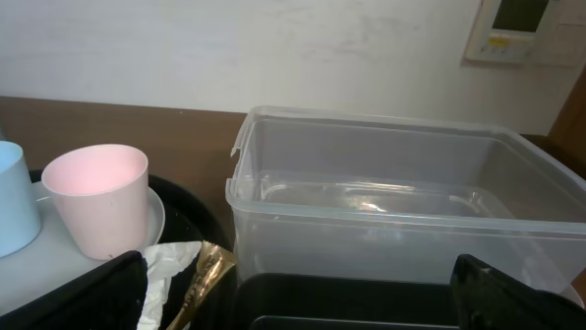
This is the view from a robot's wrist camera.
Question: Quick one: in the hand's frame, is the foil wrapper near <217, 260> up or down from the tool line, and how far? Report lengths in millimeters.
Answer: down: 109 millimeters

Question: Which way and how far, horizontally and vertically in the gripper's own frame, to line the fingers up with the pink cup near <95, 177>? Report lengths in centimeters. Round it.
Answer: left: 19 centimeters / down: 7 centimeters

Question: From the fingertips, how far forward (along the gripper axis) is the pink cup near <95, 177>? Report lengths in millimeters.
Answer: 183 millimeters

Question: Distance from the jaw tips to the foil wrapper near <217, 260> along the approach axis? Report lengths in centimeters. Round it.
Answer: 12 centimeters

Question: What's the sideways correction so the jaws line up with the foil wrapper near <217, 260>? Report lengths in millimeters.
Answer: left: 63 millimeters

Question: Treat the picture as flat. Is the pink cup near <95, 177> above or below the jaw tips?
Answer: above

